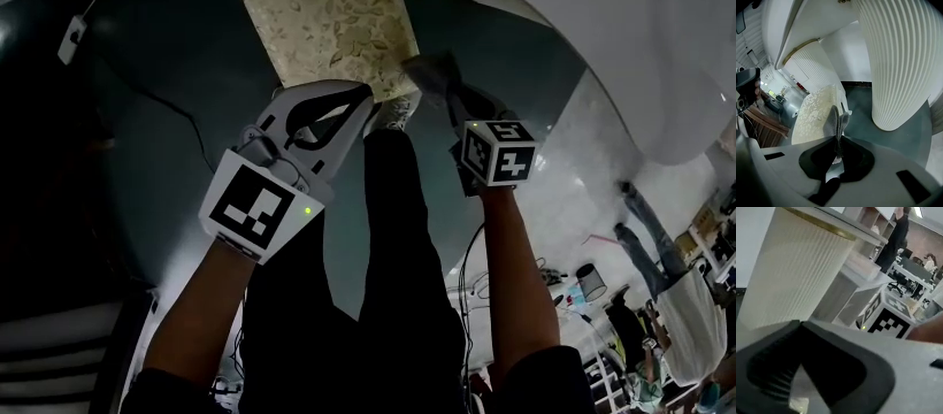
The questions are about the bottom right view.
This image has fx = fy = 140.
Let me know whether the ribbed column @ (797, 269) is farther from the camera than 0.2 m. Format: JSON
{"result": true}
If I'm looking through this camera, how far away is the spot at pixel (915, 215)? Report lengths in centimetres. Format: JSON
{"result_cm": 450.0}
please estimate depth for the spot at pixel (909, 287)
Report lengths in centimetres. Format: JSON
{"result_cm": 457.1}
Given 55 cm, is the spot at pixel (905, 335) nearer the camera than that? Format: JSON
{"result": true}
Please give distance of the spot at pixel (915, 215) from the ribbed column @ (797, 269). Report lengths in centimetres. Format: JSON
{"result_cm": 599.7}
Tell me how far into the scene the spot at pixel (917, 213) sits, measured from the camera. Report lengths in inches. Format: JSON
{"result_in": 165.4}
